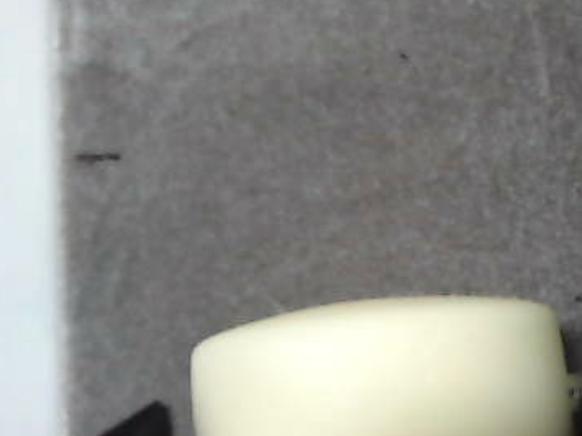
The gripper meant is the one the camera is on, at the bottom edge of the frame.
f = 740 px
**Question:** In the tool frame, what's the up-or-down component of the offset to the smooth bun at column 379, row 423 from the tool axis, in centimetres?
**Answer:** Up by 1.3 centimetres

